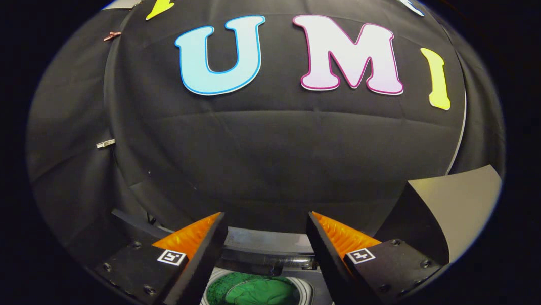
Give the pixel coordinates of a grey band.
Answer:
[269, 241]

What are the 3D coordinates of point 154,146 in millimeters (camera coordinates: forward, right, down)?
(580, -489, -29)

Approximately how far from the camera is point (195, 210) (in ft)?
2.313

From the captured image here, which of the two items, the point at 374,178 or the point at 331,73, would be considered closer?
the point at 331,73

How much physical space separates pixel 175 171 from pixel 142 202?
41.1 cm

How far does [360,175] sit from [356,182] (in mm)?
37

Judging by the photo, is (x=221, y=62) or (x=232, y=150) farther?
(x=232, y=150)

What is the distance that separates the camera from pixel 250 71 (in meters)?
0.432

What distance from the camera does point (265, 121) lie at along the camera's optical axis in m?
0.488

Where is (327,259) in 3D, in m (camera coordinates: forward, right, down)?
(0.081, 0.037, 0.080)

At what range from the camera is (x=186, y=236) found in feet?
0.318

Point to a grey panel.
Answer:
(461, 201)

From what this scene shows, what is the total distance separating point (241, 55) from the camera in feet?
1.355

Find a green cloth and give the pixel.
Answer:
(256, 298)

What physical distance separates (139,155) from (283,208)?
0.719 m

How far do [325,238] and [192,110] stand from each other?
55.0 cm

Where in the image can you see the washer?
(264,262)

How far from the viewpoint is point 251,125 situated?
498 mm

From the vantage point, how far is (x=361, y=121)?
449 millimetres

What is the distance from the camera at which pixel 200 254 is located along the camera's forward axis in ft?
0.254

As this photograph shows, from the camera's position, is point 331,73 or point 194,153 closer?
point 331,73
